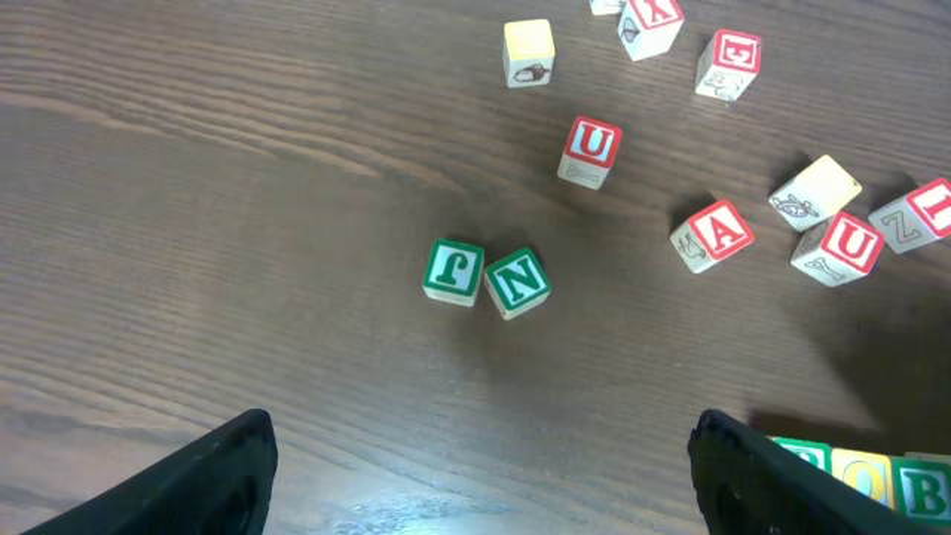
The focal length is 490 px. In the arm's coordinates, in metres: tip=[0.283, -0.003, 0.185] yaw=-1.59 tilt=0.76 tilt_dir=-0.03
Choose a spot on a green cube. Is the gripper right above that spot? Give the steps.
Green cube: at (516, 281)
Spot straight below the gripper: (472, 425)
Offset right in the image ≈ 0.024 m
Offset up in the image ≈ 0.077 m
Image right, in the arm's axes = (cos(yaw), sin(yaw)) = (cos(-1.59), sin(-1.59)) = (-0.019, -1.000)
Image up, in the arm's axes = (-sin(yaw), cos(yaw)) = (1.000, -0.019)
Move = offset right × image right + offset up × image up = 0.024 × (-0.019, -1.000) + 0.077 × (1.000, -0.019) = (0.077, -0.025) m
Target = tip + move = (0.283, -0.003) + (0.077, -0.025) = (0.360, -0.028) m
Distance to move = √(0.077² + (-0.025)²) = 0.081 m
Lined up (within 0.02 m)? 0.081 ≥ 0.02, so no
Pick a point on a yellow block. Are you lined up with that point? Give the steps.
Yellow block: at (529, 42)
Spot straight below the gripper: (472, 425)
Offset right in the image ≈ 0.033 m
Offset up in the image ≈ 0.240 m
Image right, in the arm's axes = (cos(yaw), sin(yaw)) = (cos(-1.59), sin(-1.59)) = (-0.019, -1.000)
Image up, in the arm's axes = (-sin(yaw), cos(yaw)) = (1.000, -0.019)
Move = offset right × image right + offset up × image up = 0.033 × (-0.019, -1.000) + 0.240 × (1.000, -0.019) = (0.239, -0.038) m
Target = tip + move = (0.283, -0.003) + (0.239, -0.038) = (0.522, -0.041) m
Distance to move = √(0.239² + (-0.038)²) = 0.242 m
Lined up (within 0.02 m)? 0.242 ≥ 0.02, so no
